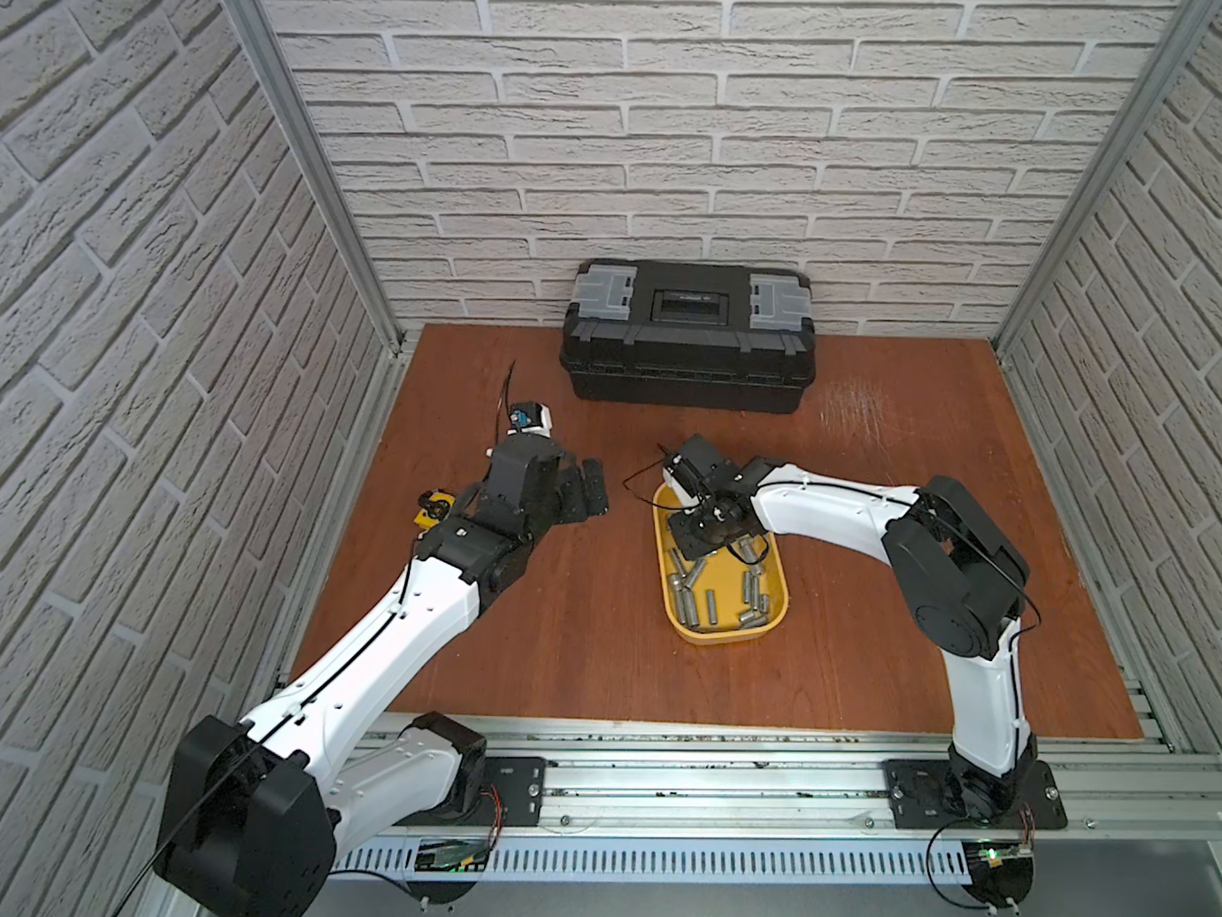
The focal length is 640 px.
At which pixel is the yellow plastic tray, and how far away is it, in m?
(712, 597), 0.905 m
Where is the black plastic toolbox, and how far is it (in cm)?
(648, 334), 100.5 cm
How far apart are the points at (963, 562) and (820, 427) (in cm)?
56.5
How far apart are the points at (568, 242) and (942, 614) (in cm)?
84.0
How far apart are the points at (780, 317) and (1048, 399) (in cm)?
53.2
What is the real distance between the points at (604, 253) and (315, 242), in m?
0.458
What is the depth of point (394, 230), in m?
1.090
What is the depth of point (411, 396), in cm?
114.9
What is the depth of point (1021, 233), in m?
1.096
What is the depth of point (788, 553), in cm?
96.4
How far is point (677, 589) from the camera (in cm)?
90.6
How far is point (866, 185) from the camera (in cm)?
102.7
